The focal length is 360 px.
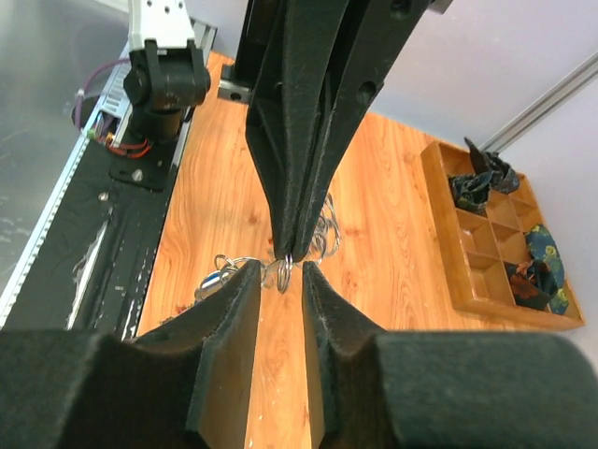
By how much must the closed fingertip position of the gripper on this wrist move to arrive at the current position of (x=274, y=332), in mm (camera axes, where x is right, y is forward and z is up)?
(-21, 301, -117)

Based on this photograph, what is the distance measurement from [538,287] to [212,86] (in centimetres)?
64.8

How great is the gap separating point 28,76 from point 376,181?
1.836ft

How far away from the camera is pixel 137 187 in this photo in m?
0.47

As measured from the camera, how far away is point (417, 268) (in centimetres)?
60.5

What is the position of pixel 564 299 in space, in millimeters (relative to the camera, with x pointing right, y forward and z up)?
(495, 662, -143)

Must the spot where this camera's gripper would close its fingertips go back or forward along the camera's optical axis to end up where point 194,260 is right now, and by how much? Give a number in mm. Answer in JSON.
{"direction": "forward", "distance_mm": 306}

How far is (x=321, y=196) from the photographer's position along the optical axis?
0.531 ft

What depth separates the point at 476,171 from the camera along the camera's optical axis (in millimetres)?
727

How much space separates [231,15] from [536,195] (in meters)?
0.74

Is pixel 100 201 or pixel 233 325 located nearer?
pixel 233 325

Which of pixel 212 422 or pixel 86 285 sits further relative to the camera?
pixel 86 285

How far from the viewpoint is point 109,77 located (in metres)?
0.54

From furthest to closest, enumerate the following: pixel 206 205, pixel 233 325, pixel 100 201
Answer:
pixel 206 205 → pixel 100 201 → pixel 233 325

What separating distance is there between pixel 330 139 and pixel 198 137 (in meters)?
0.44

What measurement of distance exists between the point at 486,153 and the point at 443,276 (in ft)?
0.95

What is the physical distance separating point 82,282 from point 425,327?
1.529 feet

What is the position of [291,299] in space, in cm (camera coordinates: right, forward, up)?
(-0.6, 48.3, -10.3)

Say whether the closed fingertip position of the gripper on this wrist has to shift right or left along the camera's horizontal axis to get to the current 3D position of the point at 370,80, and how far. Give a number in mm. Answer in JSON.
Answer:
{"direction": "right", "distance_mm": 37}

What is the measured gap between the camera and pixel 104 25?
59.7 cm

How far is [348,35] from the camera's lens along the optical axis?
5.43 inches

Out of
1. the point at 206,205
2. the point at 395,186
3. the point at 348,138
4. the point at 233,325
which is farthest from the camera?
the point at 395,186

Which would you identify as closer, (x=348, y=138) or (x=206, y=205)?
(x=348, y=138)

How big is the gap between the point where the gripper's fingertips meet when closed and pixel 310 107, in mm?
67

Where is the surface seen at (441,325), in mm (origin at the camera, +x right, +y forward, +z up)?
(227, 565, -162)

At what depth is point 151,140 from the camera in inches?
19.62

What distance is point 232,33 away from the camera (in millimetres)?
714
